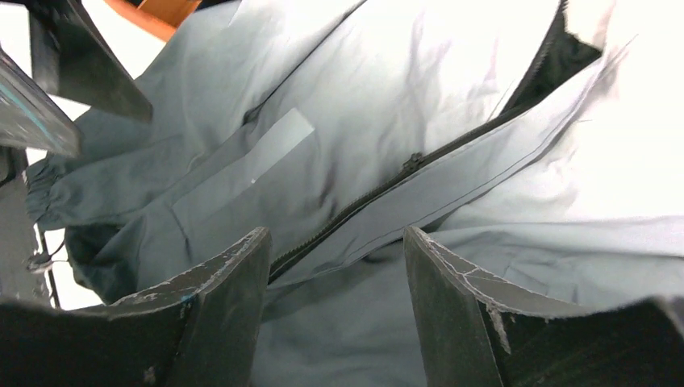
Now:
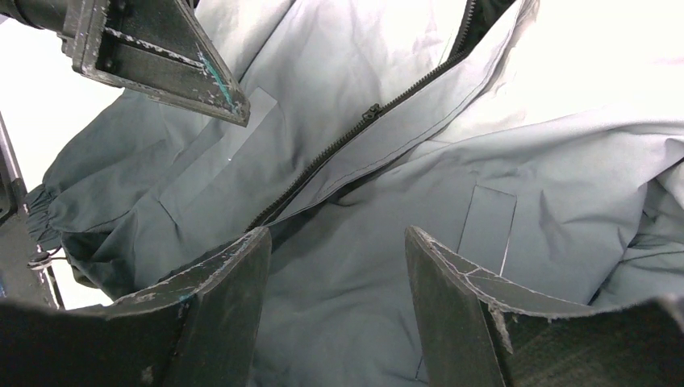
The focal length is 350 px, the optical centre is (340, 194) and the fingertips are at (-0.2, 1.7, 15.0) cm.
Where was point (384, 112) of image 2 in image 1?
[426, 163]
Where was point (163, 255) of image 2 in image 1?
[169, 269]
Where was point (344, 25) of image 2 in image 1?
[401, 61]
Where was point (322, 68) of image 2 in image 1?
[368, 103]
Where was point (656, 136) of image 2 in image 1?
out of view
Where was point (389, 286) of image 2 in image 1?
[401, 356]
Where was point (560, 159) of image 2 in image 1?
[604, 264]
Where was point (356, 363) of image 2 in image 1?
out of view
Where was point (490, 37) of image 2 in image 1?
[552, 99]
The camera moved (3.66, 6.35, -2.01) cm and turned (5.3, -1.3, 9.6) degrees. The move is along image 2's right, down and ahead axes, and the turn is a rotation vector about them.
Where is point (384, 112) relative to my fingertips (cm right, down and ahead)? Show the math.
Same point in image 1: (426, 163)
Lens distortion: small
Corrected for the turn = (426, 163) rotated by (-5.3, 1.3, -9.6) degrees = (430, 181)
Disparity in y = 181 - 112 = 69 px
Pixels from centre = 181 - 194 = -13 px
Depth = (focal length * move down - pixels from centre * move ahead) / disparity = (350 * 6.35 - (-13) * (-2.01)) / 69 = (2222.5 - 26.13) / 69 = 2196.37 / 69 = 31.8 cm
Right of the camera = (x - centre x) * depth / focal length = (384 - 340) * 31.8 / 350 = 4.0 cm
Down from the camera = (y - centre y) * depth / focal length = (112 - 194) * 31.8 / 350 = -7.5 cm
Offset = (right, down, depth) - fingertips = (4.0, -7.5, 31.8) - (-0.2, 1.7, 15.0) = (4.2, -9.2, 16.8) cm
Between the fingers? no
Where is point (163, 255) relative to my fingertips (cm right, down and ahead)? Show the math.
Same point in image 1: (169, 269)
Lens distortion: small
Corrected for the turn = (169, 269) rotated by (-5.3, 1.3, -9.6) degrees = (192, 330)
Disparity in y = 330 - 255 = 75 px
Pixels from centre = 330 - 194 = 136 px
Depth = (focal length * move down - pixels from centre * move ahead) / disparity = (350 * 6.35 - 136 * (-2.01)) / 75 = (2222.5 - (-273.36)) / 75 = 2495.86 / 75 = 33.3 cm
Right of the camera = (x - centre x) * depth / focal length = (163 - 340) * 33.3 / 350 = -16.8 cm
Down from the camera = (y - centre y) * depth / focal length = (255 - 194) * 33.3 / 350 = 5.8 cm
Offset = (right, down, depth) - fingertips = (-16.8, 5.8, 33.3) - (-0.2, 1.7, 15.0) = (-16.6, 4.1, 18.3) cm
Between the fingers? no
